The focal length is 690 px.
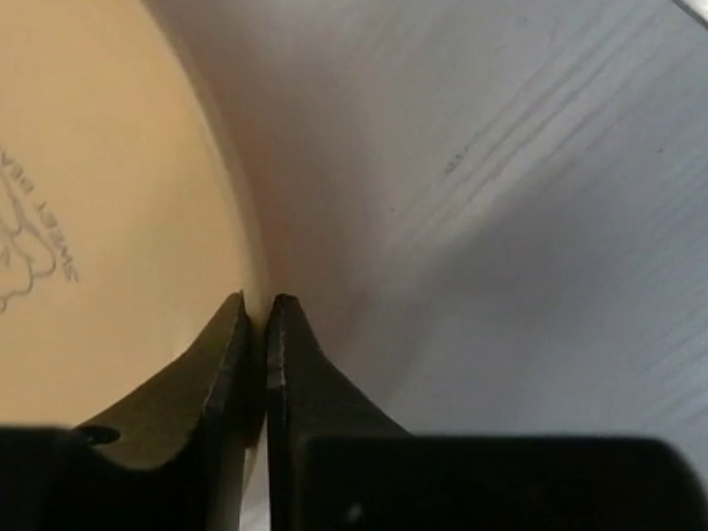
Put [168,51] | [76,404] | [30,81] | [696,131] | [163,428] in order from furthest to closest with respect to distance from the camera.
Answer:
1. [76,404]
2. [30,81]
3. [168,51]
4. [696,131]
5. [163,428]

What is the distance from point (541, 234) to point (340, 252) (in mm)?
44

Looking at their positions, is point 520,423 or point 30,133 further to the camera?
point 30,133

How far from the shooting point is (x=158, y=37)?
0.149 metres

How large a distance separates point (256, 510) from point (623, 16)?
143 millimetres

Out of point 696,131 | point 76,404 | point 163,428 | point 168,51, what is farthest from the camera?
point 76,404

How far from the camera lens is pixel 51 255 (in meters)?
0.181

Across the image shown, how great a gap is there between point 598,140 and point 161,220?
0.326ft

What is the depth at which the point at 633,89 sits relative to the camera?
0.128 meters

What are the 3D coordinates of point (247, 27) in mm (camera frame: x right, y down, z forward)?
(-25, -56, 157)

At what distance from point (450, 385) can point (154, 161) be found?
3.39 inches

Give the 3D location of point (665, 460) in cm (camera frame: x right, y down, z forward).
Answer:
(1.6, 1.0, 3.6)

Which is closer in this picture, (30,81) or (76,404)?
(30,81)

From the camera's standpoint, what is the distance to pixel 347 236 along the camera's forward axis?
15.6cm

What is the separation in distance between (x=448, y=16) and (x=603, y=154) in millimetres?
41

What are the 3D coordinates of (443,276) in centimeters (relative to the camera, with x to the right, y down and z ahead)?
(1.9, 0.2, 14.9)

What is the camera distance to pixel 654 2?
125 mm

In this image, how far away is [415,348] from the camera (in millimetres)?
154

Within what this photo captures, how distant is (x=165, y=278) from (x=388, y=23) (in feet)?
0.265

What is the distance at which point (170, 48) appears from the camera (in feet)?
0.481

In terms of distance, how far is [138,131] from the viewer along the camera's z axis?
6.33 inches

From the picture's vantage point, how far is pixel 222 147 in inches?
5.77
